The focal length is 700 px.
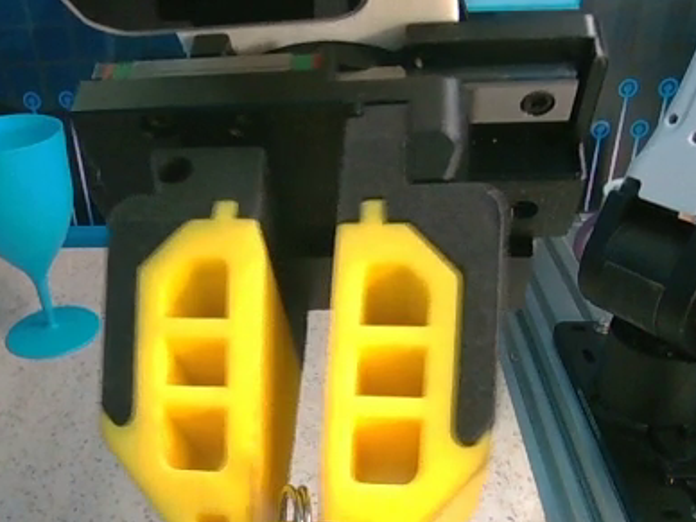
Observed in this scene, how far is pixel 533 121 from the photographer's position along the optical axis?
13.3 centimetres

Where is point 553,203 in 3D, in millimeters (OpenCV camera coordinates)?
(40, -11, 143)

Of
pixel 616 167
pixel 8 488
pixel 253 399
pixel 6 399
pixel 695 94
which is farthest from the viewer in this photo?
pixel 616 167

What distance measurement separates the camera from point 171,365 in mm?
109

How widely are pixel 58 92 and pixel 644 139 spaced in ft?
1.87

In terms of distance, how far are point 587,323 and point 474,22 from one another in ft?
1.48

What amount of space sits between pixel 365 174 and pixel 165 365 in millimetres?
44

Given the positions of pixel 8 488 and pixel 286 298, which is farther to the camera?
pixel 8 488

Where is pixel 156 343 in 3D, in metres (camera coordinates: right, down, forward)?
(-0.030, 0.013, 0.107)

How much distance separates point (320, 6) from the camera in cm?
10.2

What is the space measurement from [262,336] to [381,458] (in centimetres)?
2.6

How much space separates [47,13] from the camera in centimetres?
64.6

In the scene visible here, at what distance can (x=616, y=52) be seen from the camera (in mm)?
660

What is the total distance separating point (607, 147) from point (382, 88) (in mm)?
634

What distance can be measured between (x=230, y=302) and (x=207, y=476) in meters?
0.03

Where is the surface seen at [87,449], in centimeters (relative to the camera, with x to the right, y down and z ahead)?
(-16.8, 12.1, 42.9)

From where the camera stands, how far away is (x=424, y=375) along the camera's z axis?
105 millimetres

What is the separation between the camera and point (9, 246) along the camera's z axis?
1.572 feet

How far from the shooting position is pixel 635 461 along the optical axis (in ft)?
1.34

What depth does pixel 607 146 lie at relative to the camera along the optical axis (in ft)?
2.29

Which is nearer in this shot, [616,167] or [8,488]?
[8,488]

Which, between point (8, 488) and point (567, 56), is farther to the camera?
point (8, 488)

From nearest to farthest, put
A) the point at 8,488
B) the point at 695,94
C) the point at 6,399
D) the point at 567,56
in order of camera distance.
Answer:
the point at 567,56 < the point at 695,94 < the point at 8,488 < the point at 6,399
